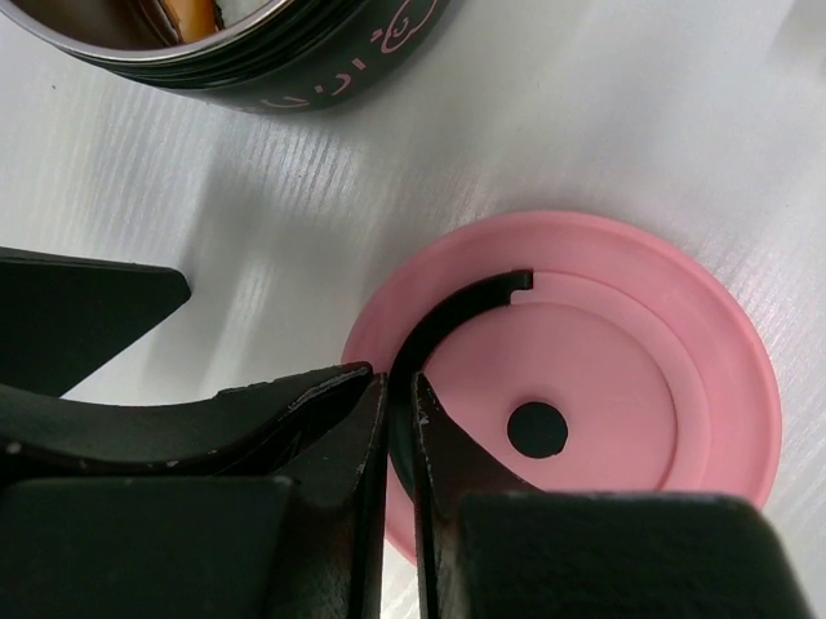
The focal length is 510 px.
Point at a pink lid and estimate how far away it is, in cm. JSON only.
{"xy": [626, 341], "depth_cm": 13.8}
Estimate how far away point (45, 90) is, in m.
0.183
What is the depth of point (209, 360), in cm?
18.6
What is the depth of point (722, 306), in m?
0.131
